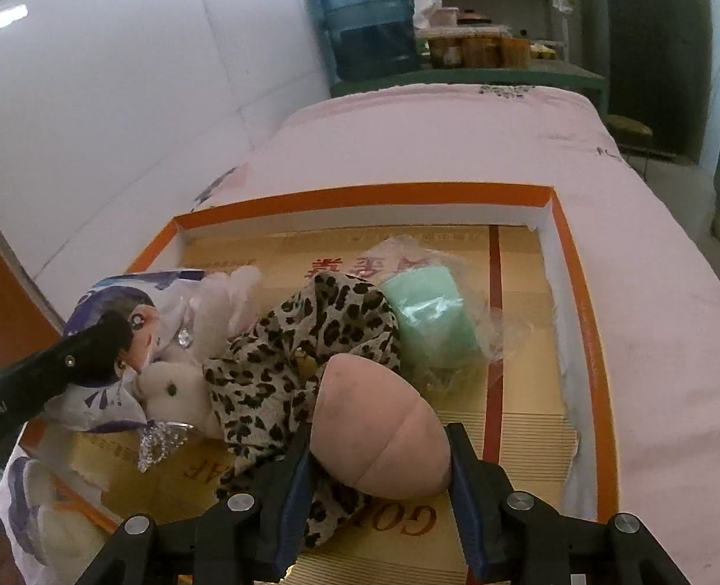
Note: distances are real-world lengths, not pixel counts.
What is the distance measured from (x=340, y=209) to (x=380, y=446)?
18.4 centimetres

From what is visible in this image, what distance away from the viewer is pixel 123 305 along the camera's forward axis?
6.33 inches

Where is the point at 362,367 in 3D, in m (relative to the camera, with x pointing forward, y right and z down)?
(0.105, 0.001, 0.022)

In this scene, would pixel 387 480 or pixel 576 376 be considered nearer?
pixel 387 480

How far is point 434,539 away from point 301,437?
59mm

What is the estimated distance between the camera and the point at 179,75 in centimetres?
40.8

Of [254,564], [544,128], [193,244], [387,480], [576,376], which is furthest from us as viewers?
[544,128]

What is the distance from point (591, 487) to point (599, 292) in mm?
119

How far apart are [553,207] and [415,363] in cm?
13.6

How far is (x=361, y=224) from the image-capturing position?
0.248 metres

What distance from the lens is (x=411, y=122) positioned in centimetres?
44.6

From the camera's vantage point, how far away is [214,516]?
0.216ft

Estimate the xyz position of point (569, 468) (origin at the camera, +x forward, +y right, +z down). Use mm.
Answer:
(105, 77, 63)

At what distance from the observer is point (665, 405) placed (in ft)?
0.366

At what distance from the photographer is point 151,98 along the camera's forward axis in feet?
1.204

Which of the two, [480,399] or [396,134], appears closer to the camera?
[480,399]

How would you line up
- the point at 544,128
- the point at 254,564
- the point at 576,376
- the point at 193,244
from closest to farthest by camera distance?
1. the point at 254,564
2. the point at 576,376
3. the point at 193,244
4. the point at 544,128

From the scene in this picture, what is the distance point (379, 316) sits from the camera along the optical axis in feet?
0.430

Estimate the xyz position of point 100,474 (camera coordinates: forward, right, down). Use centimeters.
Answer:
(14.7, -15.2, 9.6)

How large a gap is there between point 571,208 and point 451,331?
186mm

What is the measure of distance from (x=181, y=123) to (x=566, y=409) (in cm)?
54.1

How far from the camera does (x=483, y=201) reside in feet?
0.700

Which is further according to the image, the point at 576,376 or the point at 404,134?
the point at 404,134
